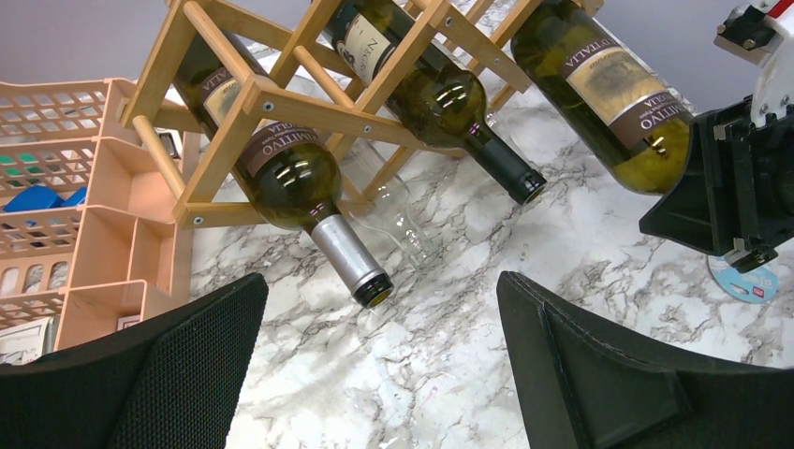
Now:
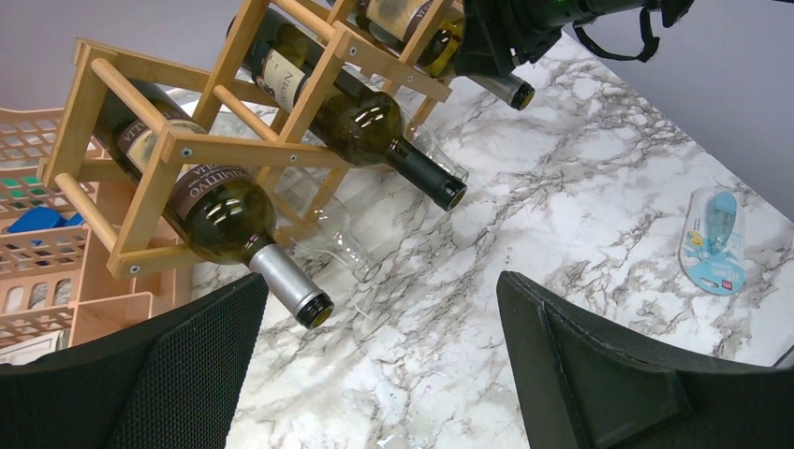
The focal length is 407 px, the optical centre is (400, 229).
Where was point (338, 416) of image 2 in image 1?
[339, 416]
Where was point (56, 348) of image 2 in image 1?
[45, 336]
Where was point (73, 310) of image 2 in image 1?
[64, 296]
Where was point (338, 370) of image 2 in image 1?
[340, 367]
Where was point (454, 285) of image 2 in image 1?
[465, 282]
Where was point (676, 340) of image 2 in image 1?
[700, 348]
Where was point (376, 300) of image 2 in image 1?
hidden
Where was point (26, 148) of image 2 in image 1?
[24, 124]
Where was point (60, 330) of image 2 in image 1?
[51, 316]
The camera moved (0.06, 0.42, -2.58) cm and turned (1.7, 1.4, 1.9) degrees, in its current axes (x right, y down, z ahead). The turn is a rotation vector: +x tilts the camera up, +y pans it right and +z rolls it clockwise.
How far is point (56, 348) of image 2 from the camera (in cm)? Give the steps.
Match in image 1: (45, 336)
Lens distortion: small
Corrected for the turn = (45, 336) rotated by (-1.7, -1.4, -1.9) degrees = (28, 364)
Shift in x = 28 − 56 = -28 px
Pixels from centre = 28 − 400 = -372 px
Depth = (focal length × move right − pixels from centre × move ahead) ÷ shift = (407 × 0.06 − (-372) × (-2.58)) ÷ (-28) = (24.42 − 959.76) ÷ (-28) = -935.34 ÷ (-28) = 33.4 cm
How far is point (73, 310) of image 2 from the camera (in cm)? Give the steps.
Match in image 1: (64, 296)
Lens distortion: small
Corrected for the turn = (64, 296) rotated by (-1.7, -1.4, -1.9) degrees = (48, 322)
Shift in x = 48 − 73 = -25 px
Pixels from centre = 48 − 400 = -352 px
Depth = (focal length × move right − pixels from centre × move ahead) ÷ shift = (407 × 0.06 − (-352) × (-2.58)) ÷ (-25) = (24.42 − 908.16) ÷ (-25) = -883.74 ÷ (-25) = 35.3 cm
